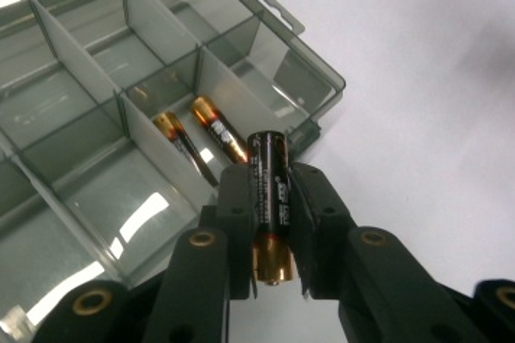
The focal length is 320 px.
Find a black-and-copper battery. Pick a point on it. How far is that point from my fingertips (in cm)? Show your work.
Where the fingertips would meet: pixel (265, 190), depth ~ 11.4 cm
Black-and-copper battery: pixel (266, 151), depth ~ 9.2 cm
Forward = object depth - fingertip depth = 9.2 - 11.4 = -2.2 cm
Right of the fingertips ~ -0.1 cm
Down from the fingertips ~ -1.3 cm
Straight-line distance = sqrt(forward**2 + right**2 + down**2) = sqrt((-2.2)**2 + (-0.1)**2 + (-1.3)**2) = 2.6 cm
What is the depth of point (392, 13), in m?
0.271
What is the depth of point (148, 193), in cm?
16.4
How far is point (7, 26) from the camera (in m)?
0.144
